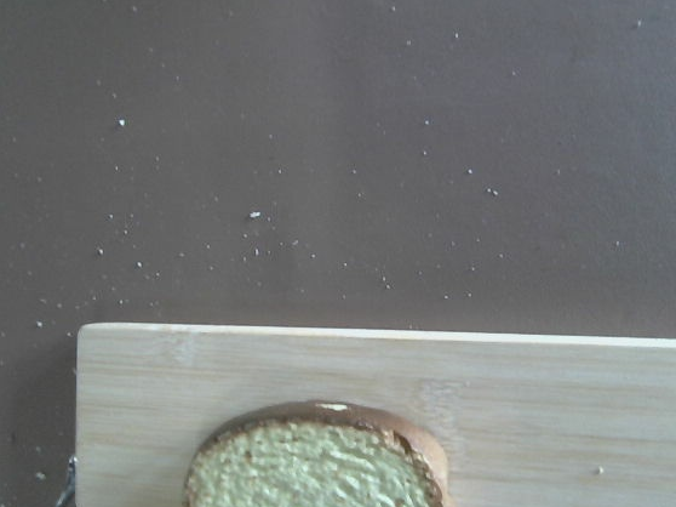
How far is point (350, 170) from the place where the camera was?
0.813 ft

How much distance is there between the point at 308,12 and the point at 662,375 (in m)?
0.209

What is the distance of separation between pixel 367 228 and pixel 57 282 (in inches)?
6.19

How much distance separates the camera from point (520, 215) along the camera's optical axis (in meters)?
0.232

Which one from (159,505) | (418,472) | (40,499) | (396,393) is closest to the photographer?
(418,472)

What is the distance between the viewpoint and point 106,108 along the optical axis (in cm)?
27.4

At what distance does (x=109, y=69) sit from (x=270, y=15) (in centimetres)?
8.4

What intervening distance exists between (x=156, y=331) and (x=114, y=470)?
65 millimetres

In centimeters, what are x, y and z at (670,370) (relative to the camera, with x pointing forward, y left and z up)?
(20.5, -12.4, -4.3)

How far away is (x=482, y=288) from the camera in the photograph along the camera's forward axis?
0.771 ft

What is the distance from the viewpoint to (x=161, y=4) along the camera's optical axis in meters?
0.268

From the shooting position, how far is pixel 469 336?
22.3cm

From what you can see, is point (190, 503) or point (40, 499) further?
point (40, 499)

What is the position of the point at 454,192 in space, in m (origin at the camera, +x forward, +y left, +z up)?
(0.238, -0.050, 0.026)

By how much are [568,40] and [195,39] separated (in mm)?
166

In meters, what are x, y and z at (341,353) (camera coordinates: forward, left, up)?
(0.230, -0.001, -0.041)

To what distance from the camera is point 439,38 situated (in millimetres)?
240

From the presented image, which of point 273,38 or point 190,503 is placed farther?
point 273,38

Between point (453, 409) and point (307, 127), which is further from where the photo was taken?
point (307, 127)

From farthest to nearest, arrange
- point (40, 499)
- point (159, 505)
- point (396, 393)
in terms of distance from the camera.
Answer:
point (40, 499)
point (159, 505)
point (396, 393)

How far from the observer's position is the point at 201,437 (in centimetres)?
24.1

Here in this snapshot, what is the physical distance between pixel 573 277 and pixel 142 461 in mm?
201

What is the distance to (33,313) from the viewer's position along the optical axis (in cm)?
28.2
